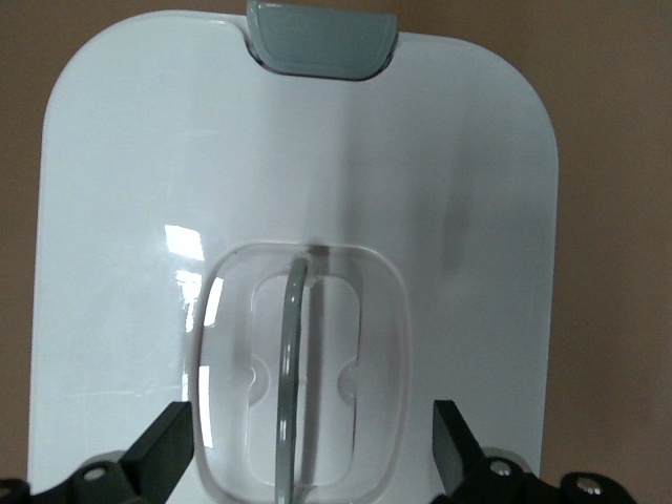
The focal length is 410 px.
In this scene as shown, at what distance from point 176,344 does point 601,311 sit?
34.1 cm

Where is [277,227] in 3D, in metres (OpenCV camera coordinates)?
(-0.029, -0.014, 0.190)

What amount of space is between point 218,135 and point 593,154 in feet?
0.995

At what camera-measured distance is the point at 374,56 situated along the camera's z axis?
191 mm

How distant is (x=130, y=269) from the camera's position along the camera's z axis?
184 millimetres

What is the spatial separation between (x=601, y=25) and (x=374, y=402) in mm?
334

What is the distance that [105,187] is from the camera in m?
0.183

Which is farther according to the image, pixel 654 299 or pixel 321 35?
pixel 654 299

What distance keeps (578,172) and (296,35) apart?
26.1cm

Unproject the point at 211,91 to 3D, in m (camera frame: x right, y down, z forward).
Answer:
(-0.059, -0.076, 0.187)

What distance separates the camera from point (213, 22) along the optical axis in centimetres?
18.7

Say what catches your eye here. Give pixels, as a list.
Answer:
- clear recessed handle [289, 374]

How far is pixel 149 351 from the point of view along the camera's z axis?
185 millimetres

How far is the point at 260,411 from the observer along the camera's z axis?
18.8cm

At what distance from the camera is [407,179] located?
0.638 feet

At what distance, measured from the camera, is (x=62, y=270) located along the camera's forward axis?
181 millimetres

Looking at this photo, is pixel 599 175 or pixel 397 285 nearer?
pixel 397 285
